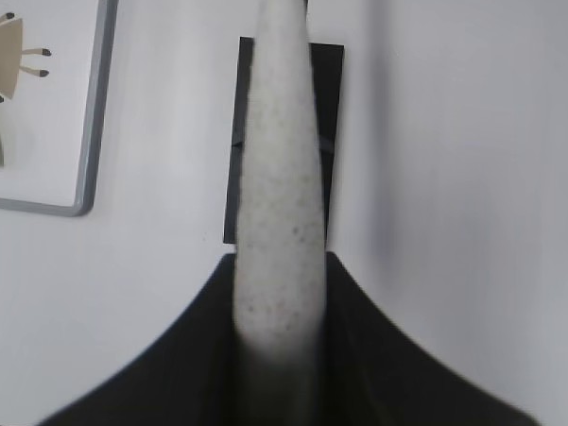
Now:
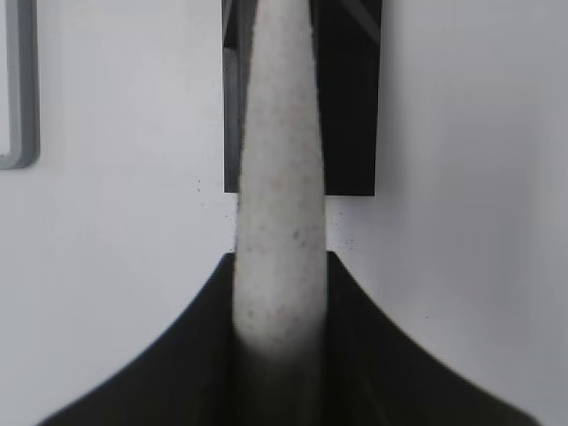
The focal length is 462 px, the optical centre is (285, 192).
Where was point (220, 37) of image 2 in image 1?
[230, 137]
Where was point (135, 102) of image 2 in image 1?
[166, 176]
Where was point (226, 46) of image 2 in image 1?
[234, 145]
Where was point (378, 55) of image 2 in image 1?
[331, 159]
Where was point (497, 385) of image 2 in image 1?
hidden
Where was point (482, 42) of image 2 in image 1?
[397, 157]
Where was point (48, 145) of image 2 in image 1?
[100, 202]
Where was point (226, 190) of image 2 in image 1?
[224, 241]
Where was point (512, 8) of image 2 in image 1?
[416, 137]
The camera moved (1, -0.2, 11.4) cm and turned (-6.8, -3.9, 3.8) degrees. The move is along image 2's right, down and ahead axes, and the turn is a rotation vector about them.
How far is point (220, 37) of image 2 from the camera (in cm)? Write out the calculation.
In image 1: (230, 137)
Lens distortion: small
With the camera's turn undone = (230, 137) rotated by (6.8, 3.9, -3.8) degrees = (255, 84)
Disparity in y = 84 - 37 = 47 px
Pixels from centre = 84 - 192 = -108 px
Depth = (focal length * move down - pixels from centre * move ahead) / disparity = (462 * (-0.2) - (-108) * 11.4) / 47 = (-92.4 - (-1231.2)) / 47 = 1138.8 / 47 = 24.2 cm
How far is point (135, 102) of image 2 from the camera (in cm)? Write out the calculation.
In image 1: (166, 176)
Lens distortion: small
With the camera's turn undone = (166, 176) rotated by (6.8, 3.9, -3.8) degrees = (195, 128)
Disparity in x = 195 - 135 = 60 px
Pixels from centre = 195 - 285 = -90 px
Depth = (focal length * move right - pixels from centre * move ahead) / disparity = (462 * 1 - (-90) * 11.4) / 60 = (462 - (-1026)) / 60 = 1488 / 60 = 24.8 cm
